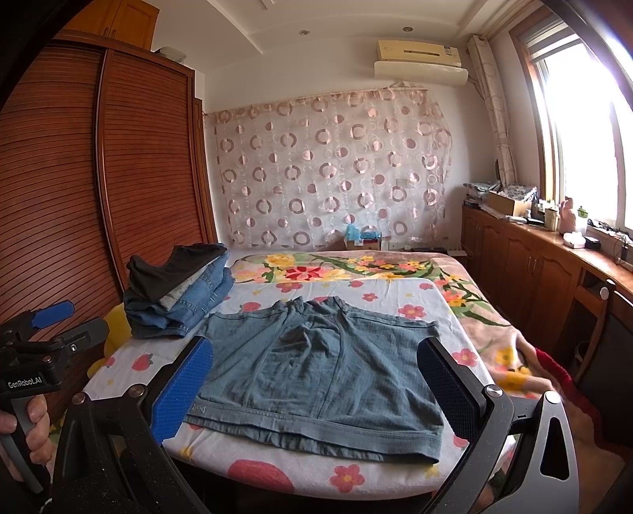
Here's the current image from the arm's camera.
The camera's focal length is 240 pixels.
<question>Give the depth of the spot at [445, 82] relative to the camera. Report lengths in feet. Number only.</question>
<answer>4.8</answer>
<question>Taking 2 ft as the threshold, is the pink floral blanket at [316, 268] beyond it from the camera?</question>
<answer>Yes</answer>
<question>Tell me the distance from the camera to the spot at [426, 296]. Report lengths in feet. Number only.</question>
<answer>1.5</answer>
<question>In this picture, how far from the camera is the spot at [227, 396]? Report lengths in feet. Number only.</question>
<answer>0.9</answer>
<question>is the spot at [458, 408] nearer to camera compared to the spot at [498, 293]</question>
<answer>Yes</answer>
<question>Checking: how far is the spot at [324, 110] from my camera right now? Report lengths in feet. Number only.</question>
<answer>5.9</answer>
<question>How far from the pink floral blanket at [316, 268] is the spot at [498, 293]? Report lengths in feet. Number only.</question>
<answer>4.3</answer>
